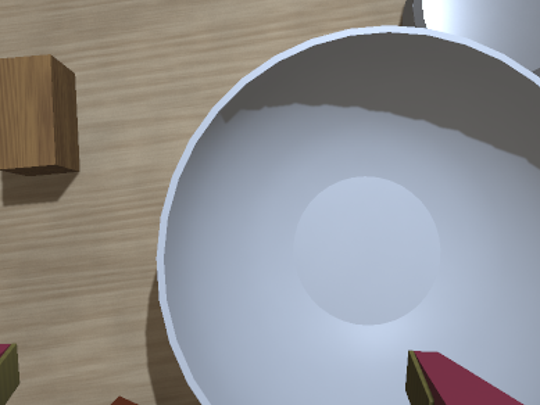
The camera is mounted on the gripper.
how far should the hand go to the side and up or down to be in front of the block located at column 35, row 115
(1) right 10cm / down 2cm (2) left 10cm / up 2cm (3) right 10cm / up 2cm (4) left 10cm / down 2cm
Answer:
2
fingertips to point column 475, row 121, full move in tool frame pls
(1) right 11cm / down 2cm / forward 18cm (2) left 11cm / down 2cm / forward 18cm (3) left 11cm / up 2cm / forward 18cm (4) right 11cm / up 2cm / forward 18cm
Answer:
4
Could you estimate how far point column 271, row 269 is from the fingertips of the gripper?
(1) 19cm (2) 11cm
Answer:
1
